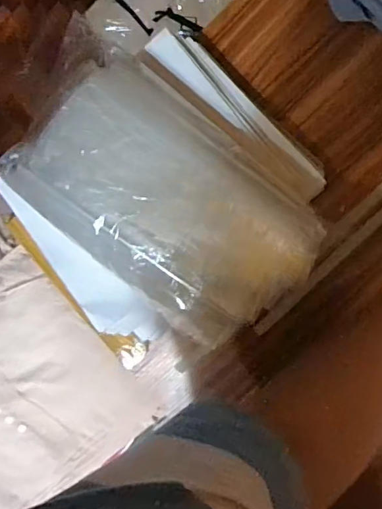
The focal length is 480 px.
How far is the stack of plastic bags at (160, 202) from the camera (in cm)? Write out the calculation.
Edge pixels: (60, 60), (311, 269)
True size ≈ 29.3 cm
Apparent size = sqrt((311 - 60)^2 + (269 - 60)^2) = 327 px
Distance from the camera = focal length * true size / apparent size = 480 * 29.3 / 327 = 43.0 cm
